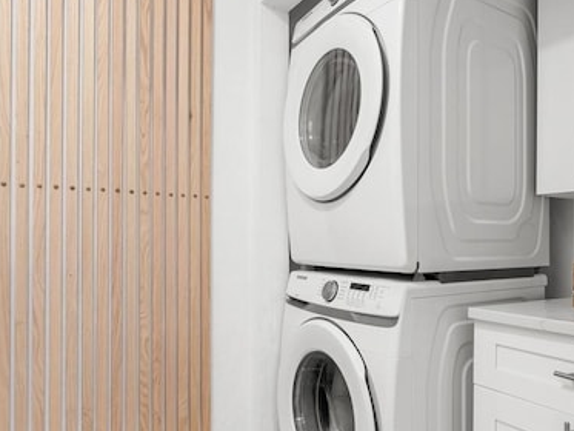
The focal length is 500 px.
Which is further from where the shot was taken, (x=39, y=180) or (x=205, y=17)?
(x=205, y=17)

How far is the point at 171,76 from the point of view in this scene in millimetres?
1926

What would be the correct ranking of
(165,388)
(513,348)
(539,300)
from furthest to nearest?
(165,388) > (539,300) > (513,348)

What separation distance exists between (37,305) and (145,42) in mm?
949

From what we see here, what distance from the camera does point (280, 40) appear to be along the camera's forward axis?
7.03ft

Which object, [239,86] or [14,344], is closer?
[14,344]

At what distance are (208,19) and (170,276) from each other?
3.21 feet

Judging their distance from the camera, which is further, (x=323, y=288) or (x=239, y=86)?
(x=239, y=86)

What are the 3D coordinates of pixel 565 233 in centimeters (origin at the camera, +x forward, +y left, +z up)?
(178, -107, -7)

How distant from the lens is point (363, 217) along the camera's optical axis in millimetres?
1536

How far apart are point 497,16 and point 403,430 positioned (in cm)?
136

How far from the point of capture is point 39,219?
168cm

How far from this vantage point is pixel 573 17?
1.47 meters

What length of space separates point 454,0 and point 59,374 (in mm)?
1709

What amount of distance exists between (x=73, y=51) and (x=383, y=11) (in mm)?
1001

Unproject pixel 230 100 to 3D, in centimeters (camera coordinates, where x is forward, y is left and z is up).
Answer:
(207, 21, 45)

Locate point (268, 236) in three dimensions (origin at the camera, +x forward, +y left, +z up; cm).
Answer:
(205, 7, -9)

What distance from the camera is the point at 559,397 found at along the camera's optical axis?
3.65ft

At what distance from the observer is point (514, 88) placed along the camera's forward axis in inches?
65.0

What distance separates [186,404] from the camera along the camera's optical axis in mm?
1870

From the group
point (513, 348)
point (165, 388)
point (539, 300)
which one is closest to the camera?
point (513, 348)

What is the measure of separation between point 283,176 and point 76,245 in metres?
0.80

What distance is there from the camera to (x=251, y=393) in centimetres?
201
